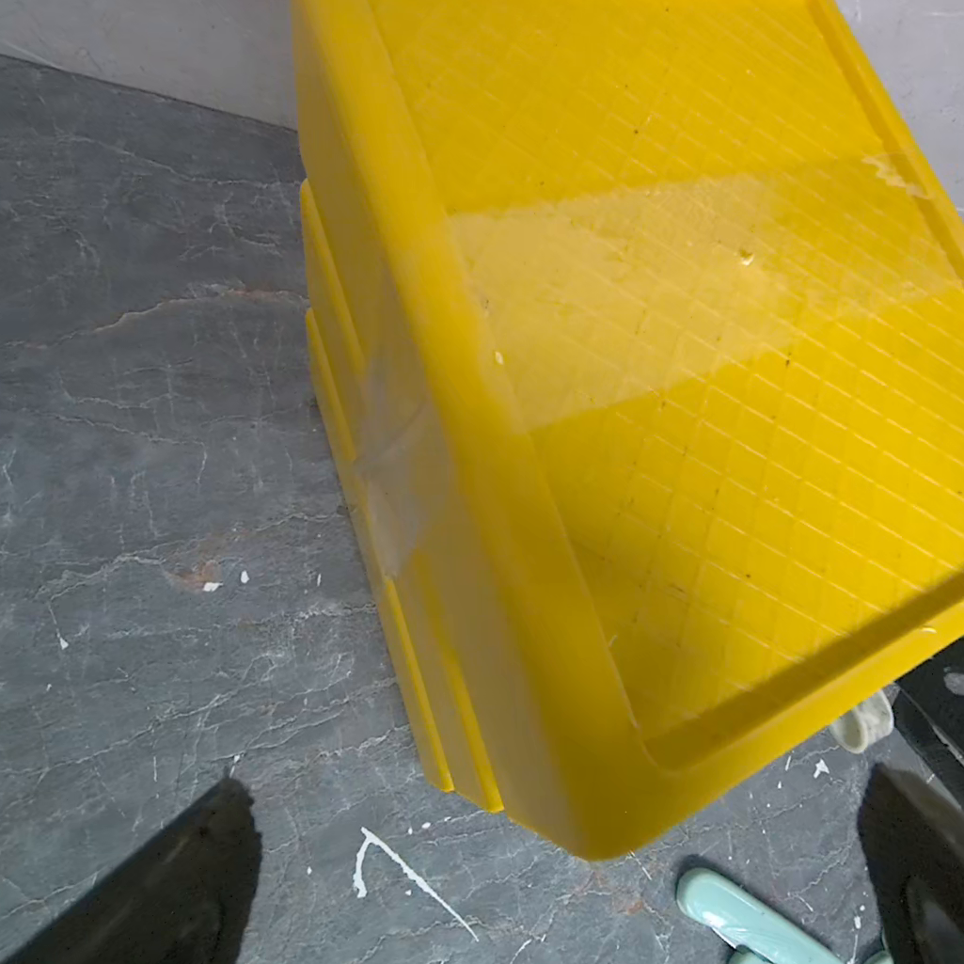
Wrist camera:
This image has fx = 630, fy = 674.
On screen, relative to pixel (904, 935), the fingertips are higher.
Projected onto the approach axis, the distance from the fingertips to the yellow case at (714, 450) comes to 0.068 meters.
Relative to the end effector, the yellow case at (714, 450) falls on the right.
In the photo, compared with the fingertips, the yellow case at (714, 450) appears higher.
